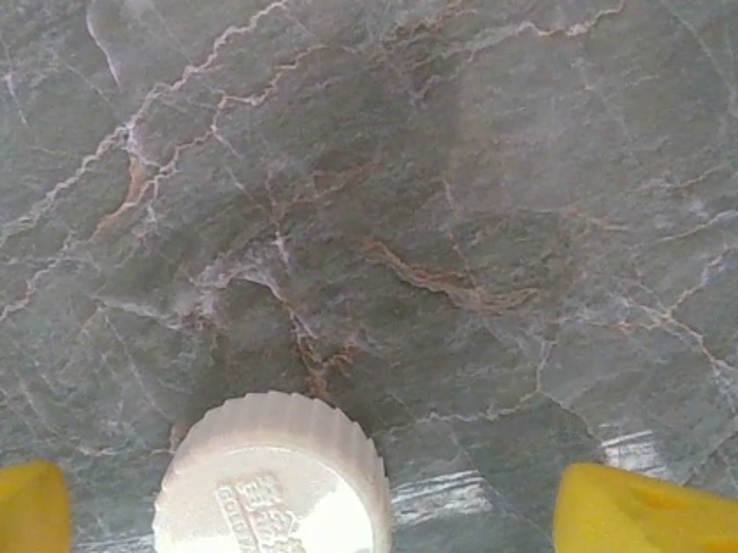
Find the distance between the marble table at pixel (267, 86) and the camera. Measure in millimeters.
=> 113 millimeters
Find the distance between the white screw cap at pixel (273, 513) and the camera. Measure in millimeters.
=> 116 millimeters
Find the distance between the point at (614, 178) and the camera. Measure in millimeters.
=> 117 millimeters
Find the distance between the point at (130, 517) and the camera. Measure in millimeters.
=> 134 millimeters
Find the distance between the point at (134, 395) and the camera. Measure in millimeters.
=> 128 millimeters
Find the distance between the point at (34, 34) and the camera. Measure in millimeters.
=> 110 millimeters
